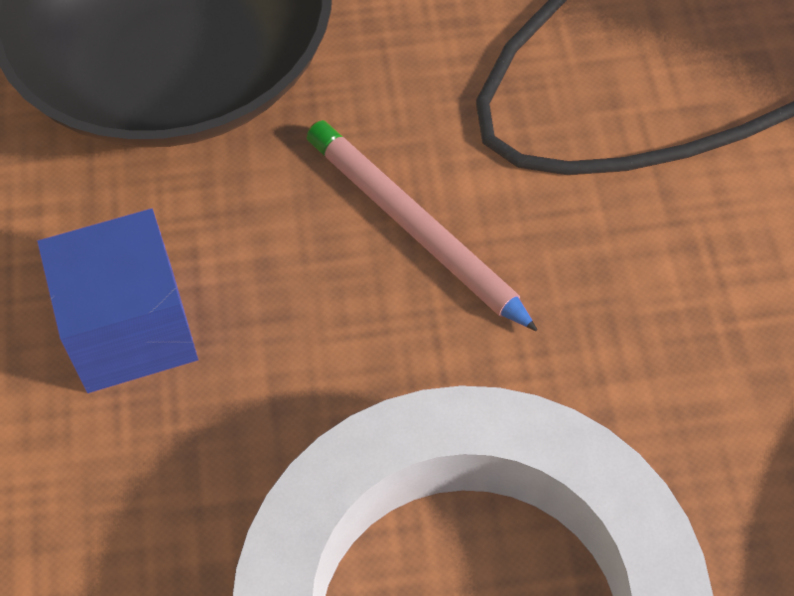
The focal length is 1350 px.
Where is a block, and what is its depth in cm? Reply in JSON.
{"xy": [116, 301], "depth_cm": 35.5}
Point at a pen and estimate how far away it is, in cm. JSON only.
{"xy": [419, 223], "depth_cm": 39.3}
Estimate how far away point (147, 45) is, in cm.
43.5
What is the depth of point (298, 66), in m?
0.40
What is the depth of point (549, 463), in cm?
33.7
